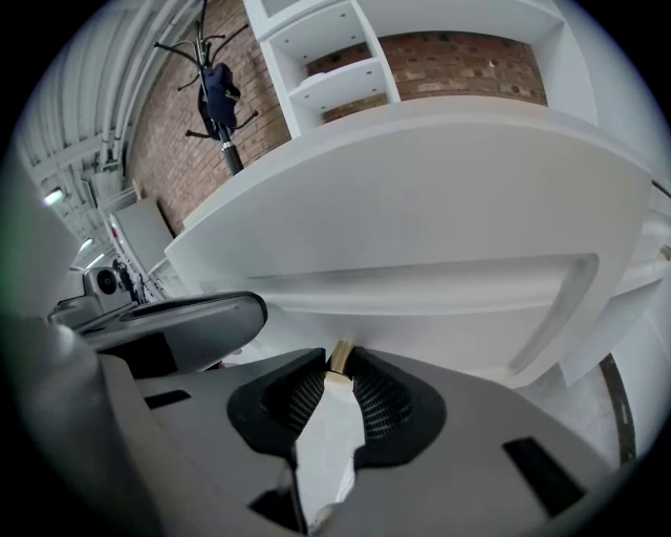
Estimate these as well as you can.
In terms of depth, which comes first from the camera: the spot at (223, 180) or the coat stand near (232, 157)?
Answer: coat stand near (232, 157)
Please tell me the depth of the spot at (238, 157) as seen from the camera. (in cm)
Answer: 44.7
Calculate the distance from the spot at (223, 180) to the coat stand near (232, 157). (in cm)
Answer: 62.7
